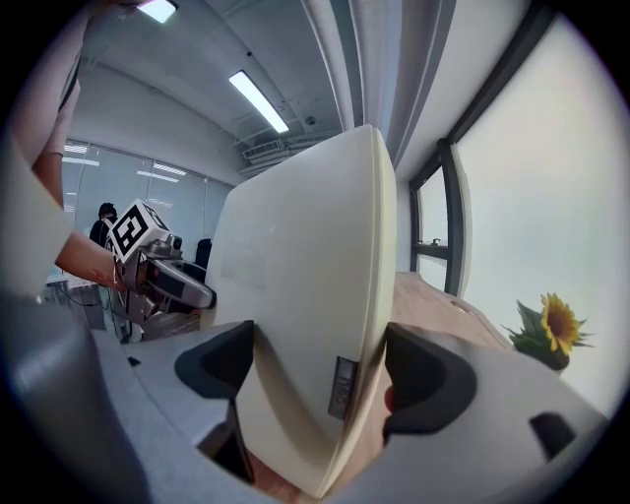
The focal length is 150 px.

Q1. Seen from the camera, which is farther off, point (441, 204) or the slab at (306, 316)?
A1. point (441, 204)

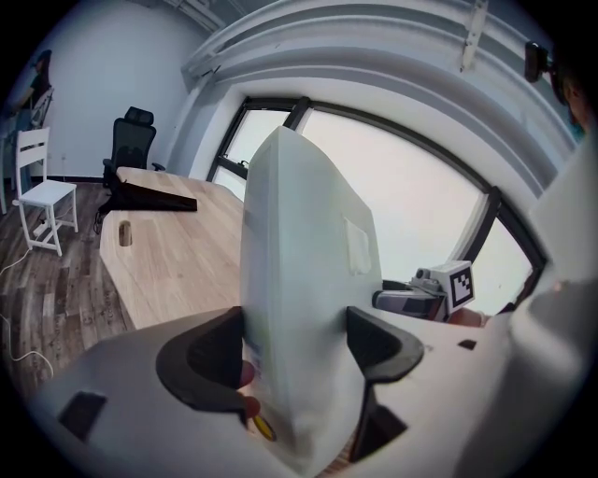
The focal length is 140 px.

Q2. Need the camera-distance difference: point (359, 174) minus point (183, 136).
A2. around -515 millimeters

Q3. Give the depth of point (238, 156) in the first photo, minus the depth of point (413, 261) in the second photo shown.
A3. 2289 millimeters

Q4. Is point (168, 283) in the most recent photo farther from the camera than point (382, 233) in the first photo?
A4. yep

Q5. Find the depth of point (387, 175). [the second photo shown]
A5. around 869 millimeters

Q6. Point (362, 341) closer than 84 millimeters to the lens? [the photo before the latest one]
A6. yep

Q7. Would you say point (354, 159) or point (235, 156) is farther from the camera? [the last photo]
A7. point (235, 156)

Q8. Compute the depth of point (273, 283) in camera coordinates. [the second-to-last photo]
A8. around 89 millimeters

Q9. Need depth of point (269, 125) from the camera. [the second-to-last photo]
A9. around 2399 millimeters

